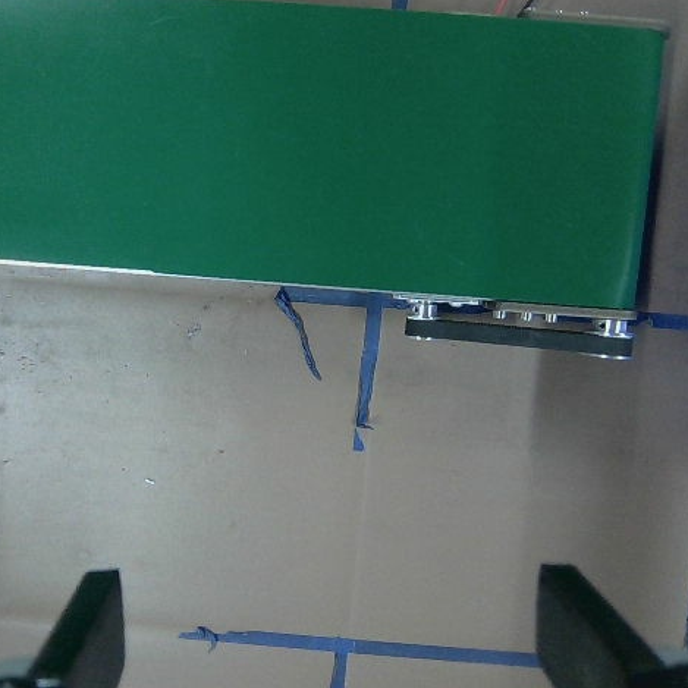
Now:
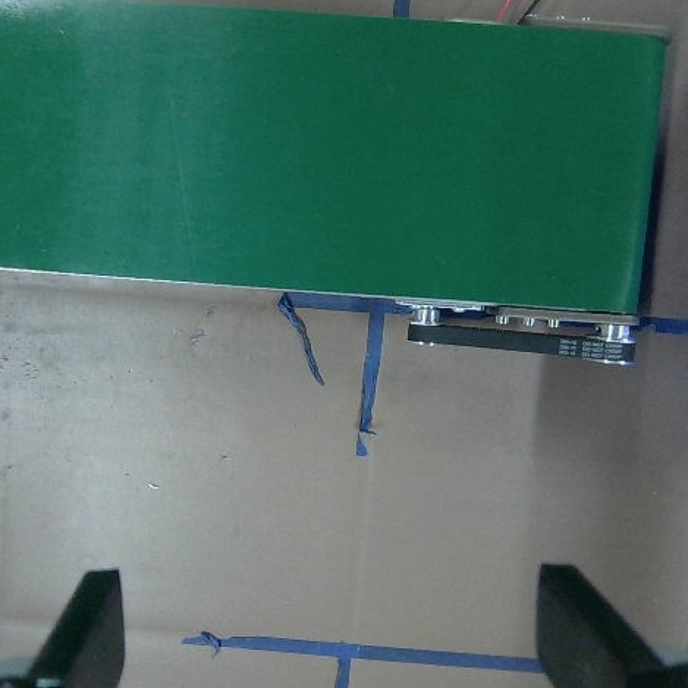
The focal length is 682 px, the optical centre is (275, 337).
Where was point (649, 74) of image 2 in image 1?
[647, 68]
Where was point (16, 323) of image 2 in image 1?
[12, 317]
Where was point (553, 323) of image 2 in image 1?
[551, 318]
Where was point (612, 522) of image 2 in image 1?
[608, 518]
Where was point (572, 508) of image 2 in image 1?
[569, 503]
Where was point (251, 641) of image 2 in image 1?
[248, 636]
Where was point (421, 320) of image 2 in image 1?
[419, 315]
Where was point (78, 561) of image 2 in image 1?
[74, 555]
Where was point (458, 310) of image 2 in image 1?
[455, 304]
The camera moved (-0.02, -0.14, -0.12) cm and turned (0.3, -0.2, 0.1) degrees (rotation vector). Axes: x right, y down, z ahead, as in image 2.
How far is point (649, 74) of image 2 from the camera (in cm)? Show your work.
Match in image 1: (647, 68)
Lens distortion: small
Without the rotation = (647, 68) rotated by (-0.3, 0.2, -0.1) degrees = (649, 71)
Parallax in y = 71 - 74 = -3 px, too small to triangulate
Depth by eye: about 36.4 cm
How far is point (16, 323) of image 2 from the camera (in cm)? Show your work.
Match in image 1: (12, 317)
Lens distortion: small
Without the rotation = (12, 317) rotated by (-0.3, 0.2, -0.1) degrees = (15, 321)
Parallax in y = 321 - 323 = -2 px, too small to triangulate
Depth by eye: about 45.9 cm
